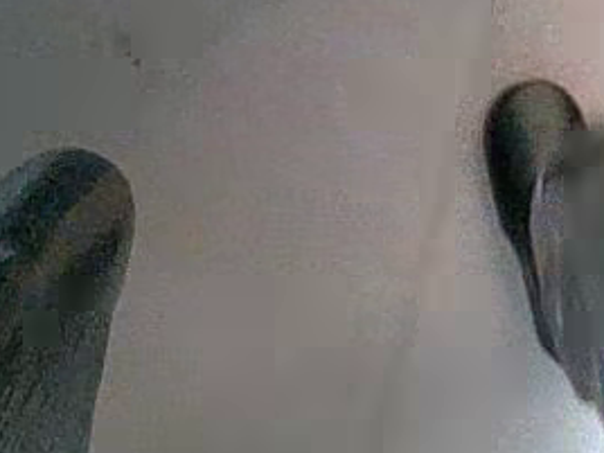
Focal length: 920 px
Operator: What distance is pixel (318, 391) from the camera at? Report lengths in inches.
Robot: 26.6 in
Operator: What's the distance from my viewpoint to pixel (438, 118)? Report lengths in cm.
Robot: 61.2 cm
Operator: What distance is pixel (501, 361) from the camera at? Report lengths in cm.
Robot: 63.6 cm
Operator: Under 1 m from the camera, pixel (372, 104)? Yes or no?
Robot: yes
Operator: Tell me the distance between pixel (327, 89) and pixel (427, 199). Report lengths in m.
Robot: 0.101 m
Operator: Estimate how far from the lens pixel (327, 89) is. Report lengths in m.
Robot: 0.625 m
